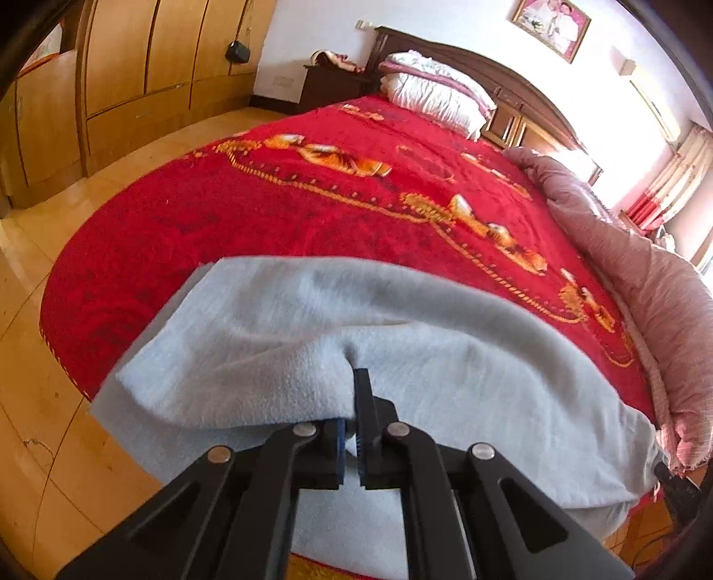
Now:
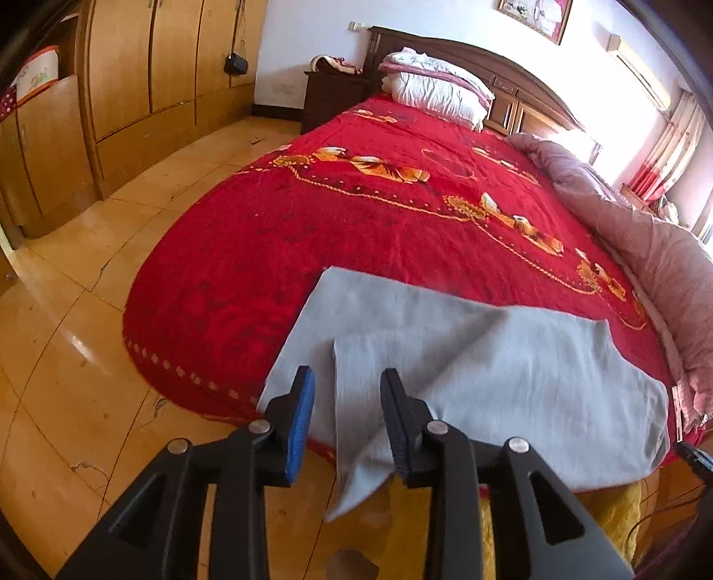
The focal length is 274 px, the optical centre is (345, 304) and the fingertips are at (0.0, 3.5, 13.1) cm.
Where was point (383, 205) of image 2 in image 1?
[313, 197]
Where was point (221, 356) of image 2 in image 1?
[78, 352]
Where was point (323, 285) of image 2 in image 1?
[189, 283]
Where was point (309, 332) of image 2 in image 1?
[153, 337]
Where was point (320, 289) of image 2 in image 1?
[185, 287]
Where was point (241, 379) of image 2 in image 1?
[87, 378]
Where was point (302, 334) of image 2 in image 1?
[150, 336]
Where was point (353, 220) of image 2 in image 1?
[265, 211]
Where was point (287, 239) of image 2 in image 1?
[180, 229]
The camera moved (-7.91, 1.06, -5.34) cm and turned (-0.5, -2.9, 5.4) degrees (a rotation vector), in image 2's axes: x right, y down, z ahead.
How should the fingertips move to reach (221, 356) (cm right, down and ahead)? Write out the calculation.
Same point in image 1: (78, 352)
Lens distortion: too large to triangulate
Estimated depth ≈ 17.5 cm
Right of the camera ≈ -8.6 cm
Down from the camera ≈ 3.6 cm
From the fingertips = (right, down, depth) − fingertips = (-8.6, 3.6, 17.5) − (0.0, 3.5, 13.1) = (-8.6, 0.1, 4.4) cm
Would the fingertips close on that exact spot? no
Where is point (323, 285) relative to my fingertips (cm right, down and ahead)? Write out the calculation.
Same point in image 1: (189, 283)
Lens distortion: too large to triangulate
Estimated depth ≈ 21.9 cm
Right of the camera = (x − centre x) × depth ÷ focal length = (323 − 345) × 21.9 ÷ 274 = -1.8 cm
Down from the camera = (y − centre y) × depth ÷ focal length = (285 − 304) × 21.9 ÷ 274 = -1.5 cm
From the fingertips = (right, down, depth) − fingertips = (-1.8, -1.5, 21.9) − (0.0, 3.5, 13.1) = (-1.8, -5.0, 8.8) cm
Would the fingertips close on that exact spot? no
